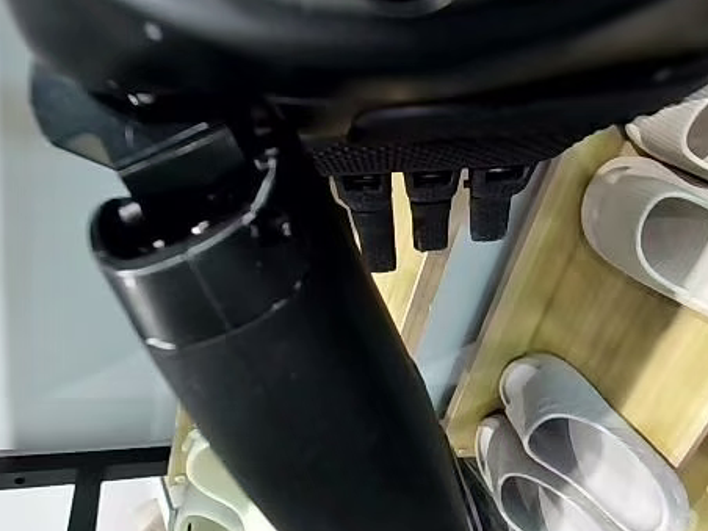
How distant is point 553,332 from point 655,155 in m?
0.228

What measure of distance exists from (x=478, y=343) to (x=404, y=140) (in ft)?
1.776

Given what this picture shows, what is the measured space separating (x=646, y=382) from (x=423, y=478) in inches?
18.90

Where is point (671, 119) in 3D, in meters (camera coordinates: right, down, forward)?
(0.263, -0.120, 0.385)

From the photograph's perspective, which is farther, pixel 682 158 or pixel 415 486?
pixel 682 158

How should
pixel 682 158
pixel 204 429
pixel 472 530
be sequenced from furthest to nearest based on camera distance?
pixel 682 158
pixel 472 530
pixel 204 429

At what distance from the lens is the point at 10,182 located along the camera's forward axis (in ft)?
1.384

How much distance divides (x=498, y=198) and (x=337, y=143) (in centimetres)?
8.0

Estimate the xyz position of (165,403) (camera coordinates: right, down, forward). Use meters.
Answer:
(-0.226, 0.166, 0.567)

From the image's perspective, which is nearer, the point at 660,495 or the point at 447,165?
the point at 447,165

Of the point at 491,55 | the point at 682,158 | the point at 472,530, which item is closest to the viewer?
the point at 491,55

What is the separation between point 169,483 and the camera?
1.825 ft

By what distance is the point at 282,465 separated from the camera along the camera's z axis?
68 millimetres

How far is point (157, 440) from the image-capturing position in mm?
585

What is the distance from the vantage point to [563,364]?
0.526 meters

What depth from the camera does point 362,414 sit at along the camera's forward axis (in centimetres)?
6.8

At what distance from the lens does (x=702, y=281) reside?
1.282 feet

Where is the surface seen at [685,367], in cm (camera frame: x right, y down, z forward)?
(31.2, 9.6, 42.6)

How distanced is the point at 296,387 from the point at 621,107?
53 millimetres

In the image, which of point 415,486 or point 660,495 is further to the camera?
point 660,495

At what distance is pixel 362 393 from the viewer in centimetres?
6.8

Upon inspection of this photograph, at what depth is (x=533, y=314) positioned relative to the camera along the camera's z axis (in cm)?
55.5

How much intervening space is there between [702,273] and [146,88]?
1.531 ft
